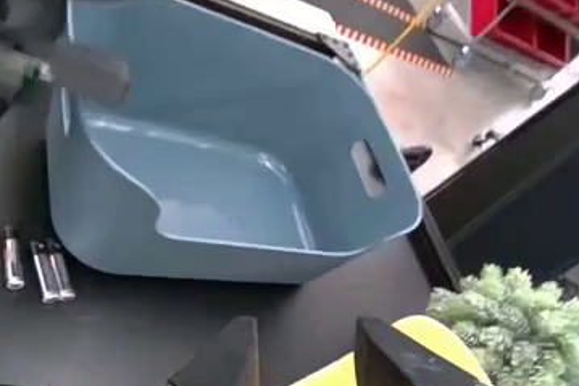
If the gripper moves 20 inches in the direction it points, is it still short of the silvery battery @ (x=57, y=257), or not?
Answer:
no
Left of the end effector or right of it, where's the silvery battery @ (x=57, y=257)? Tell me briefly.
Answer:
From what I can see, left.
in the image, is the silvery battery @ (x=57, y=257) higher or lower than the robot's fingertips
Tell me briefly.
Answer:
The silvery battery @ (x=57, y=257) is higher in the image.
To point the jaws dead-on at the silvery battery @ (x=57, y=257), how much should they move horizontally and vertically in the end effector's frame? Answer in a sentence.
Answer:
It's 5.6 inches left and 2.8 inches down in the gripper's frame.
